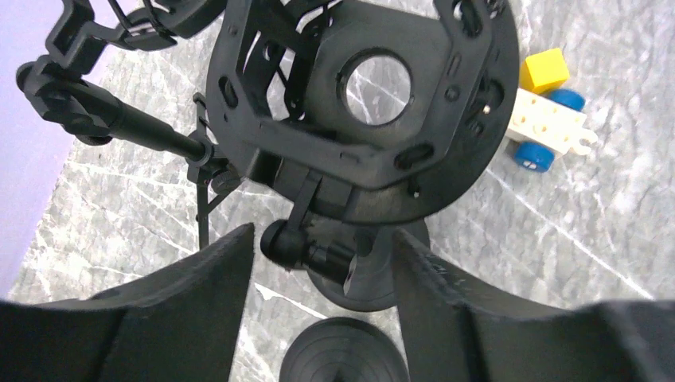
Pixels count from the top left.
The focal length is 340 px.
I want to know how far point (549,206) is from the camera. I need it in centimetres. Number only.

27.4

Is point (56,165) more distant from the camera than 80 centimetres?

No.

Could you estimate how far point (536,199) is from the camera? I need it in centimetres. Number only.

27.6

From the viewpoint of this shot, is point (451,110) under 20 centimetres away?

Yes.

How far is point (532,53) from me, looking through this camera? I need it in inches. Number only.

11.5

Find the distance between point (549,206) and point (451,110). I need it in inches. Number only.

9.2

